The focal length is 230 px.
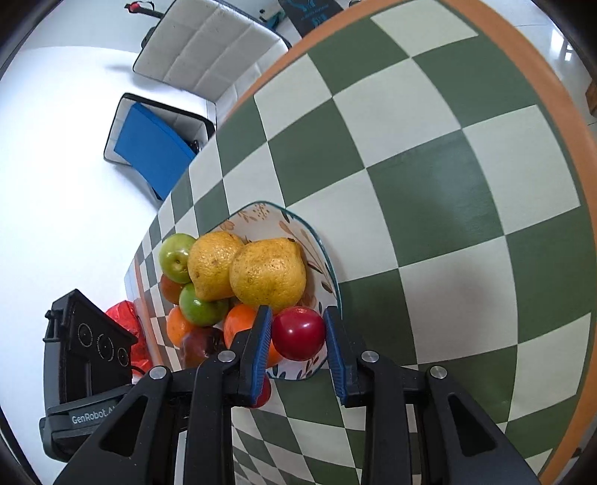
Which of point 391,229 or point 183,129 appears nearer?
point 391,229

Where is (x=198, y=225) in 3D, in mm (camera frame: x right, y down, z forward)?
(-137, -39, 301)

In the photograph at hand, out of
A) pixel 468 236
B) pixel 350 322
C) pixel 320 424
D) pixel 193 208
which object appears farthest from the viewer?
pixel 193 208

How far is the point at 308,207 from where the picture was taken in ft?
0.614

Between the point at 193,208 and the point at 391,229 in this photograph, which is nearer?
the point at 391,229

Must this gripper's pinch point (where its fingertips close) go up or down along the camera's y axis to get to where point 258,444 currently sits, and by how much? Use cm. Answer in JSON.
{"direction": "down", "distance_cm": 27.9}

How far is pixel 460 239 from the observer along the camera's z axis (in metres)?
0.118

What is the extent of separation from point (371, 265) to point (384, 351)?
0.068m

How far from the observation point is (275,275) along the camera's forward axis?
155mm

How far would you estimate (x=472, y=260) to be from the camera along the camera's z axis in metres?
0.114

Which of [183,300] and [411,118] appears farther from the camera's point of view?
[183,300]

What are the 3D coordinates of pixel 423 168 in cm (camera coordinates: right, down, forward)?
(8.4, -5.6, 12.8)

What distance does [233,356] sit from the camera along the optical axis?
0.079 m

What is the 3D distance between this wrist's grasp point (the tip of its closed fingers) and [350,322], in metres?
0.062

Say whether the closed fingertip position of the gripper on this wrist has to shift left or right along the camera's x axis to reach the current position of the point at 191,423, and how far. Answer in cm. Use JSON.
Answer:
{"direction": "left", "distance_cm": 2.9}

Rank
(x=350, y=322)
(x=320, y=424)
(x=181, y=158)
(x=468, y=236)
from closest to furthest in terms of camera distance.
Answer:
(x=468, y=236) → (x=350, y=322) → (x=320, y=424) → (x=181, y=158)

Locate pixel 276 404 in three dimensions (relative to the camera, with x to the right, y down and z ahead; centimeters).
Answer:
(-2.5, 18.5, 23.8)

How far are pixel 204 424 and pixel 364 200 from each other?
0.158 meters

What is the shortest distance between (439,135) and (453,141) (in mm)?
10

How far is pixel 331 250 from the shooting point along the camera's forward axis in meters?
0.177

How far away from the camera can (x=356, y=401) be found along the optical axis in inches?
2.51

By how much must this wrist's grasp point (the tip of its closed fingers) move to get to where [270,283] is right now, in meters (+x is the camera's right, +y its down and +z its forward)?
(-0.018, -0.016, 0.025)

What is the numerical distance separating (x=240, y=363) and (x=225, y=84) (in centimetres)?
100.1

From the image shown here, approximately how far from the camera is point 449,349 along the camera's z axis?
12.4cm

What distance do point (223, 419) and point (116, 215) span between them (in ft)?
3.743

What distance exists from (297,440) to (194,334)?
0.625ft

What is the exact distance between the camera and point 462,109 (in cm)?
10.2
